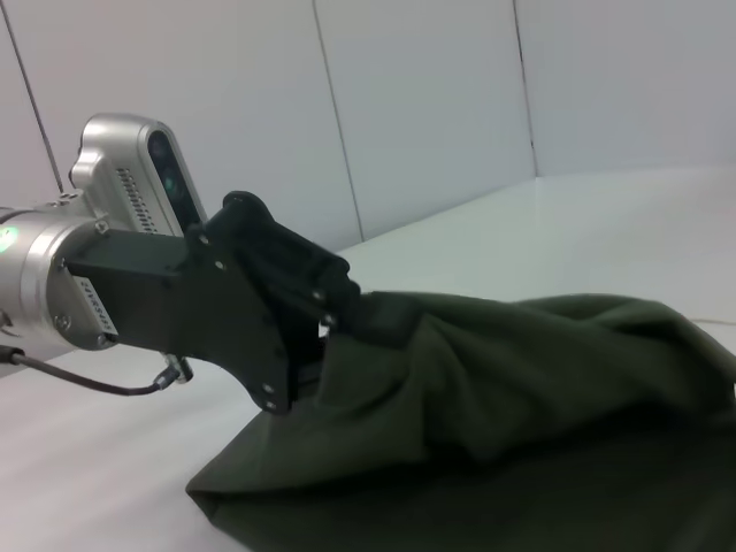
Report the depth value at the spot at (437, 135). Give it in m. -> 1.167 m.
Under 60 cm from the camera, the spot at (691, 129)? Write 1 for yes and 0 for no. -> 0
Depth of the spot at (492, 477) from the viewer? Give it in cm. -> 35.2 cm.
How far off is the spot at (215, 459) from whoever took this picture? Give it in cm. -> Close to 43.3 cm.
